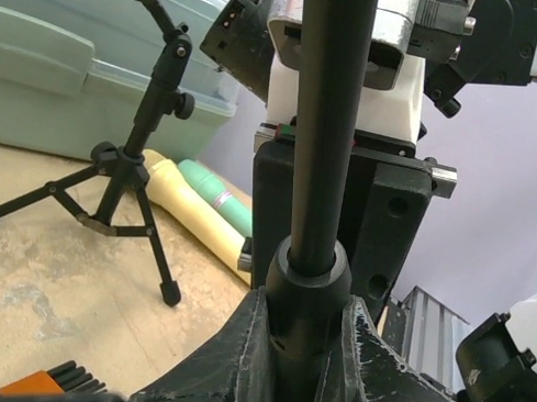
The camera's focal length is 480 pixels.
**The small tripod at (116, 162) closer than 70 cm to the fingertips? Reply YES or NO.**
YES

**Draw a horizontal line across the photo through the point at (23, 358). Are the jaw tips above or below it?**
above

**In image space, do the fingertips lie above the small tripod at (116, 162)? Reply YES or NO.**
NO

